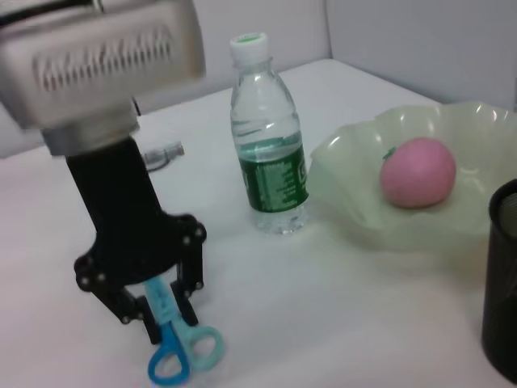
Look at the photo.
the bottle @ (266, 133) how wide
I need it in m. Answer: Maybe 0.057 m.
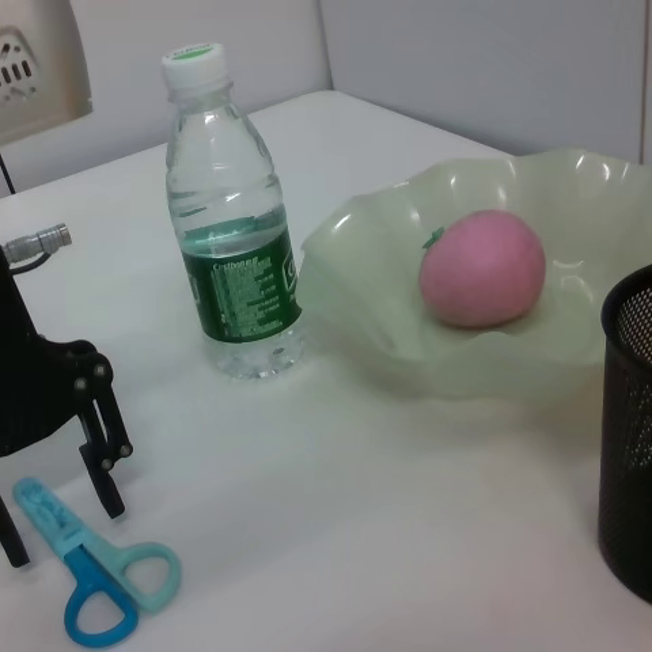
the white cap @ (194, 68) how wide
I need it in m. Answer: Maybe 0.029 m.
